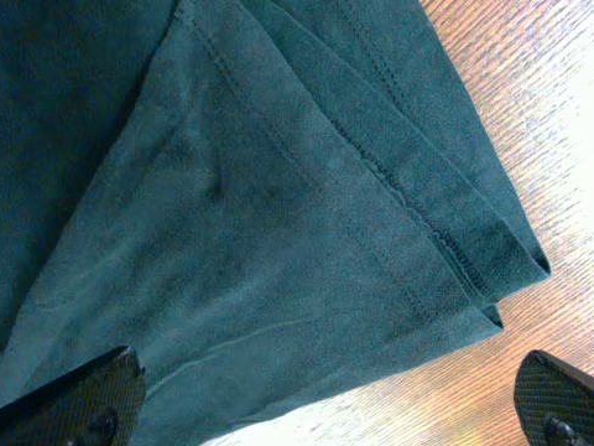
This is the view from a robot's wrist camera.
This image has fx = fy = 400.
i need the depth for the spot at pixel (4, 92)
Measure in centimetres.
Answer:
19.4 cm
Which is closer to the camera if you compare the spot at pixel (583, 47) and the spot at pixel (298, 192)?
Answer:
The spot at pixel (583, 47)
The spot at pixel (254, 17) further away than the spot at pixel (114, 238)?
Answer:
No
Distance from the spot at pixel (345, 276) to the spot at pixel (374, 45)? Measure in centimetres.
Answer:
10.2 cm
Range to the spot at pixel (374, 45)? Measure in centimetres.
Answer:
14.9 cm
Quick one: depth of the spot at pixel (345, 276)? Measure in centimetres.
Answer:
19.2 cm
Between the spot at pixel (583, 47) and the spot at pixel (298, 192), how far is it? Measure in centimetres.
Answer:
12.1 cm
